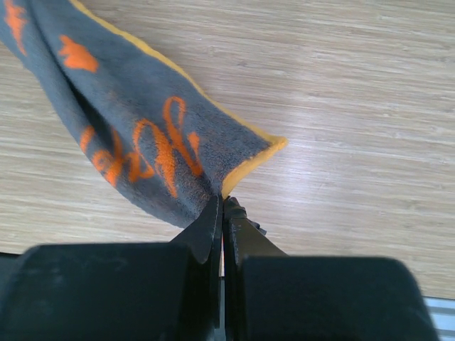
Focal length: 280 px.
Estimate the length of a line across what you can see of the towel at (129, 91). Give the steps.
Real span ≈ 12.1 cm
Opposite edges: (86, 155), (157, 51)
Span in pixels = sqrt((157 - 86)^2 + (155 - 51)^2) = 126 px
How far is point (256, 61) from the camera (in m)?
0.29
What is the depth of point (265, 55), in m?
0.29
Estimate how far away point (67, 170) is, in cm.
31.2
